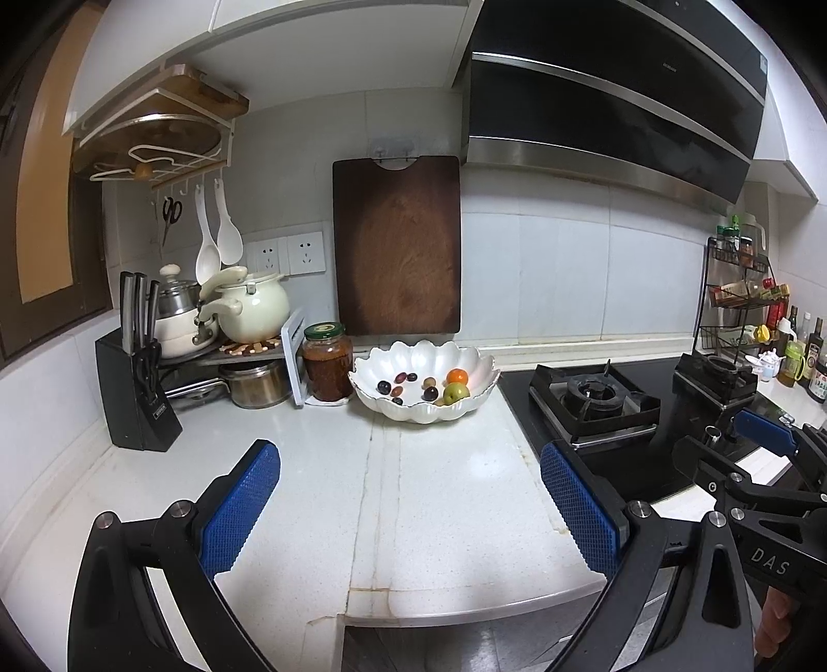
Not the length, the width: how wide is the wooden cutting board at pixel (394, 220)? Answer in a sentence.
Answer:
The width across the wooden cutting board at pixel (394, 220) works out to 0.267 m.
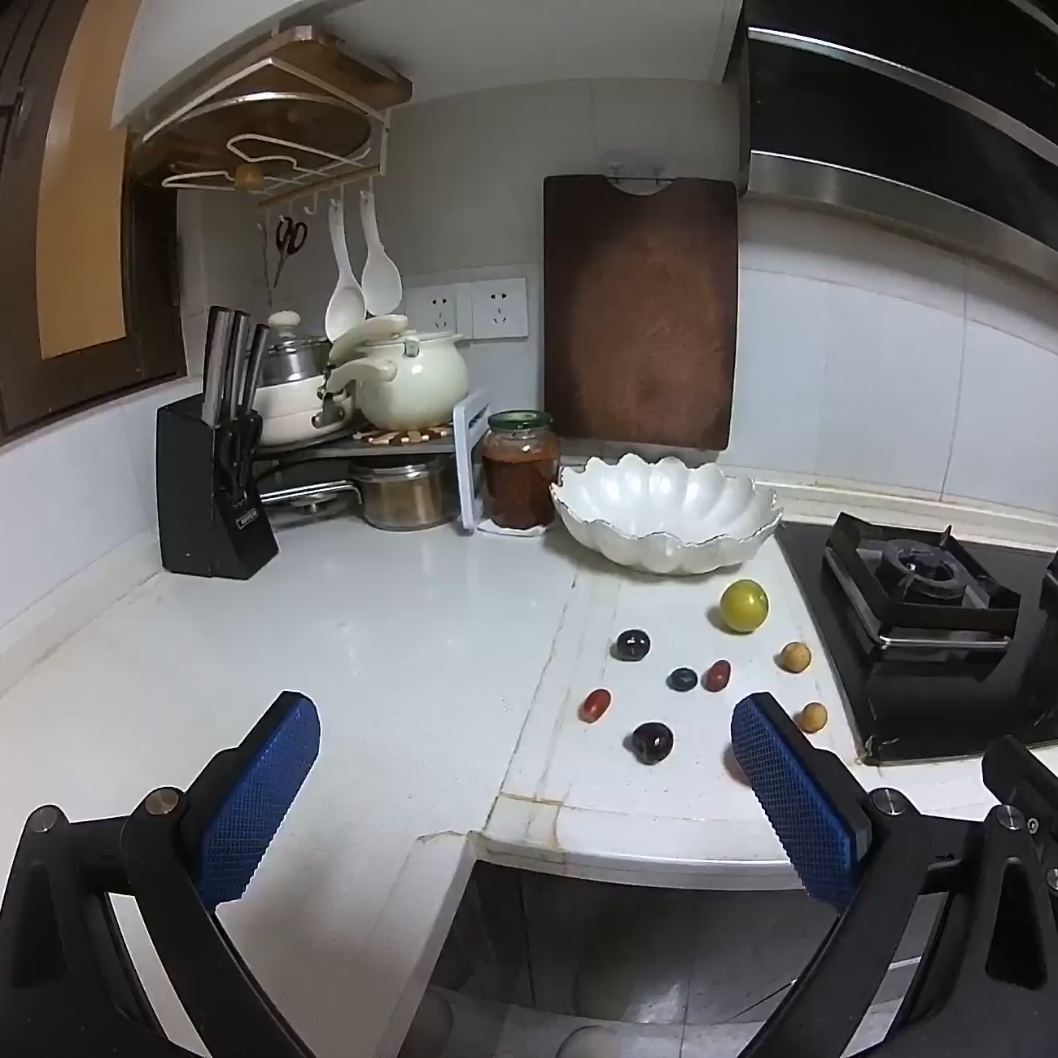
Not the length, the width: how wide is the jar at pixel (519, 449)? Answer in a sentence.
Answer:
The width across the jar at pixel (519, 449) works out to 0.093 m.
